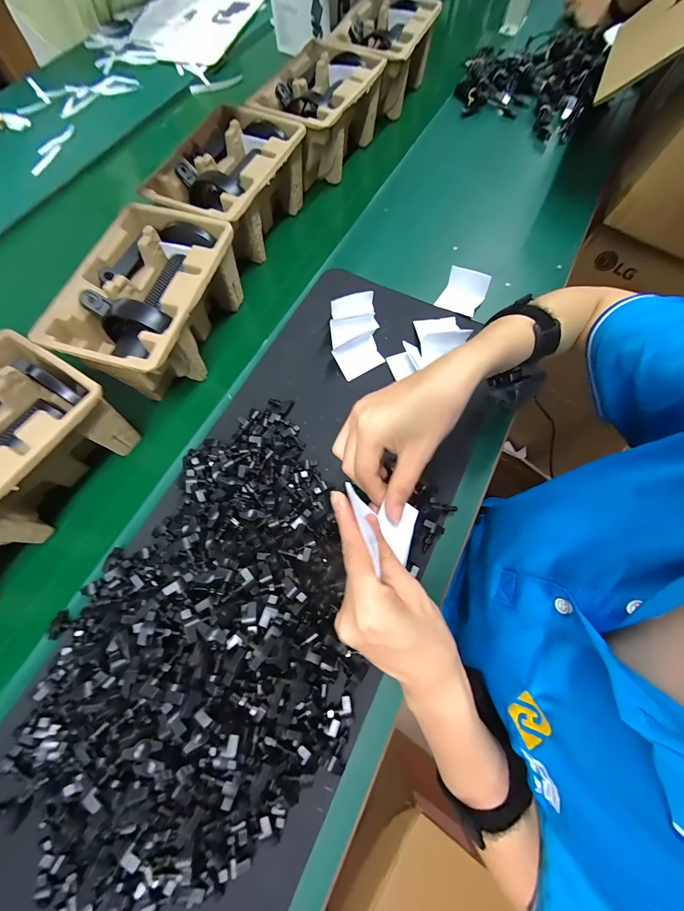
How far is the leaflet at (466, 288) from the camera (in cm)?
50.0
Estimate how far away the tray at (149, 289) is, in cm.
42.2
